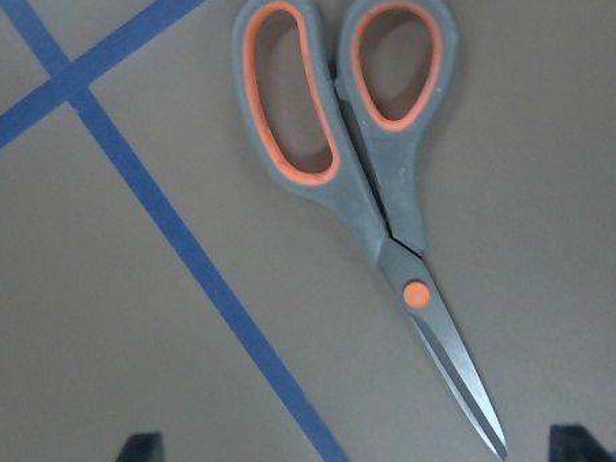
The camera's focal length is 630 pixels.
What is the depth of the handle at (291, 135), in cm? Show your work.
True size ≈ 3.4 cm
Edge pixels: (255, 147), (342, 120)
Size in pixels = √((342 − 255)² + (147 − 120)²) = 91 px
Distance from the camera = focal length × true size ÷ size in pixels = 630 × 3.4 ÷ 91 = 23.5 cm
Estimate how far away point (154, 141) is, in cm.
24.0
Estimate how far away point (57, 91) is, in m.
0.239
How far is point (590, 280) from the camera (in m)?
0.236
